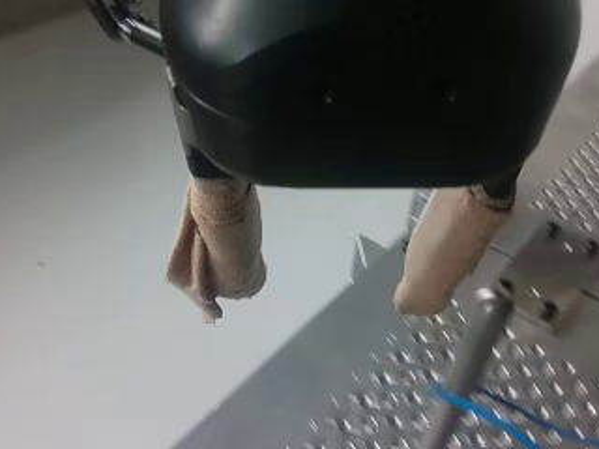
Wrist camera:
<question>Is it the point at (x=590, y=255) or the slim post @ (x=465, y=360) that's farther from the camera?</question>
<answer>the point at (x=590, y=255)</answer>
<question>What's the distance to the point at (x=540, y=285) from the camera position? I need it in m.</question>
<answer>0.387 m</answer>
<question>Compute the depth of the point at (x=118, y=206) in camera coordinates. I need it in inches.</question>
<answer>56.4 in</answer>
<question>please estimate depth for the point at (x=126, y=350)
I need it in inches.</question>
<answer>43.5 in</answer>
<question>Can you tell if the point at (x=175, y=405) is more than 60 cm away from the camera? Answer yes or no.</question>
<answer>yes</answer>
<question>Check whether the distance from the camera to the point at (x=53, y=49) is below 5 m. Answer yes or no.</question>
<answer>yes</answer>
